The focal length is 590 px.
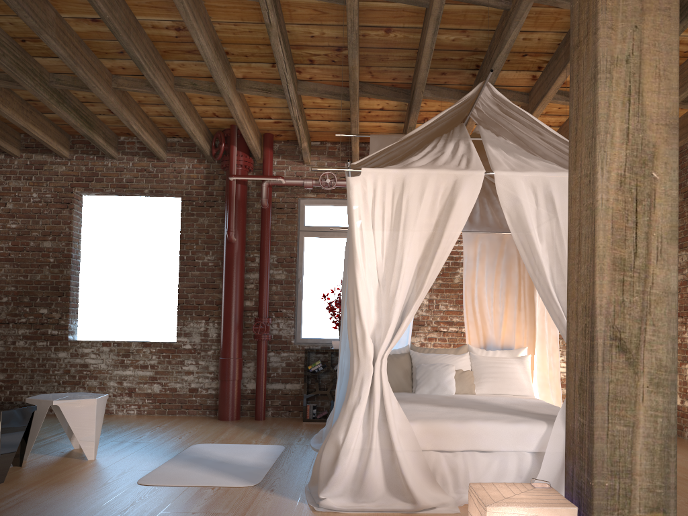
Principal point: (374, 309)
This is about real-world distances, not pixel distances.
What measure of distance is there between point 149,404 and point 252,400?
1231mm

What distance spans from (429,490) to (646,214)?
221 centimetres

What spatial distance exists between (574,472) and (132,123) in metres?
5.71

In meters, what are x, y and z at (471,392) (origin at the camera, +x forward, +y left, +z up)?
(5.47, -0.91, -0.77)

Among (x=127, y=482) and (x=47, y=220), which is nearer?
(x=127, y=482)

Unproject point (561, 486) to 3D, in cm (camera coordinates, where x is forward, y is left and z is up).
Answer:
(356, -113, -107)

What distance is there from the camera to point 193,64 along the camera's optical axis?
540 cm

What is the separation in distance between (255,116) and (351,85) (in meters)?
1.77

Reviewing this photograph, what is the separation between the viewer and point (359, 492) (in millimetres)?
3576

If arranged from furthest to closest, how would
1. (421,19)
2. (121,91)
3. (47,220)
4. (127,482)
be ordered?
(47,220), (121,91), (421,19), (127,482)

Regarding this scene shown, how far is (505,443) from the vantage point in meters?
3.82

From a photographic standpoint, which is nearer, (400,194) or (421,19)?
(400,194)

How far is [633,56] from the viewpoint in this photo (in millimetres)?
2047

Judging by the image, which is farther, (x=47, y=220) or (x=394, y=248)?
(x=47, y=220)

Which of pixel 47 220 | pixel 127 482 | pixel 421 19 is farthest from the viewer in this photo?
pixel 47 220

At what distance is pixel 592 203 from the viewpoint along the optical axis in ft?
6.77

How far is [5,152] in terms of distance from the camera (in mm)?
7181

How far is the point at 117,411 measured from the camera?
7105 mm

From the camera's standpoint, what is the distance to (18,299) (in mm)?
7129

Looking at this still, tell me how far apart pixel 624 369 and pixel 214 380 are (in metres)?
5.86

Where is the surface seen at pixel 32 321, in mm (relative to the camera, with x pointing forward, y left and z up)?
(7116, 4093, -147)

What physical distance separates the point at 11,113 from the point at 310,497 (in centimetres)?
508

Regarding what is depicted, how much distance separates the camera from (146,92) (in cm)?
575
